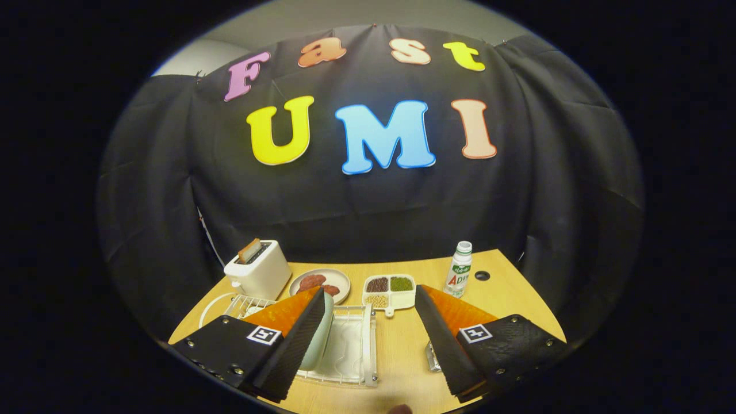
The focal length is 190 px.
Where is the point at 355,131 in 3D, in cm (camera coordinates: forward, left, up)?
(61.3, 6.7, 33.8)

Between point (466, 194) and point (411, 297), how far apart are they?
49.4cm

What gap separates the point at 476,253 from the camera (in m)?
0.662

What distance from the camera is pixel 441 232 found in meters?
0.742

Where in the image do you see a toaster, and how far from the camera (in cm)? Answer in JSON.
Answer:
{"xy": [259, 269], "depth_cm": 43.3}

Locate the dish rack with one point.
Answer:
(351, 356)

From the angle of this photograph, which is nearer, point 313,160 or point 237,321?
point 237,321

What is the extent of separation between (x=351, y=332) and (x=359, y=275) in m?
0.269

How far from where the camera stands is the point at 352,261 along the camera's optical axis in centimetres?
79.0

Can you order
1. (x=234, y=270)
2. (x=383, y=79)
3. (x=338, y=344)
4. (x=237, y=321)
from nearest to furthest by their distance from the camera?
(x=237, y=321) → (x=338, y=344) → (x=234, y=270) → (x=383, y=79)

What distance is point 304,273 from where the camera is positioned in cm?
58.3

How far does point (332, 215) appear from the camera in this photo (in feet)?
2.369

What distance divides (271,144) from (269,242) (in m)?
0.433

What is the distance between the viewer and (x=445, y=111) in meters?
0.578

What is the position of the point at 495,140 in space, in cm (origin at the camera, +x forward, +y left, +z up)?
(60.0, -50.4, 35.2)

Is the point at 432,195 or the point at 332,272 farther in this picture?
the point at 432,195

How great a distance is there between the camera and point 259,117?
570 mm

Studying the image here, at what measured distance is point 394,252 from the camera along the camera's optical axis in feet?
2.531

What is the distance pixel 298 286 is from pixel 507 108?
1156mm
